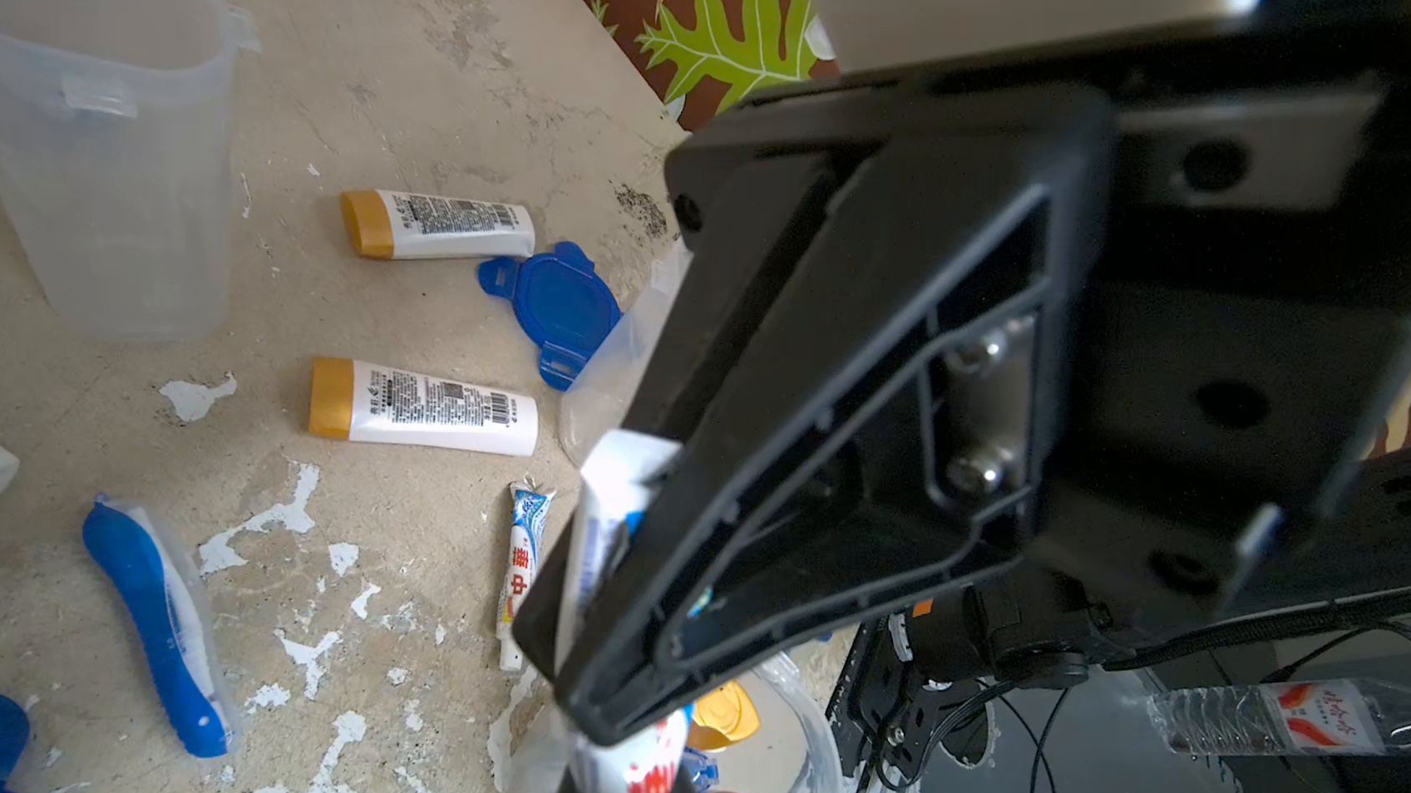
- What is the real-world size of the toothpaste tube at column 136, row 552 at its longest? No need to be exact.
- 10 cm.
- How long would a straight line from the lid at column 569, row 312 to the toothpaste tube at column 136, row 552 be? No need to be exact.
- 28 cm.
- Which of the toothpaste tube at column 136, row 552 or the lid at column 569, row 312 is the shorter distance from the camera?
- The toothpaste tube.
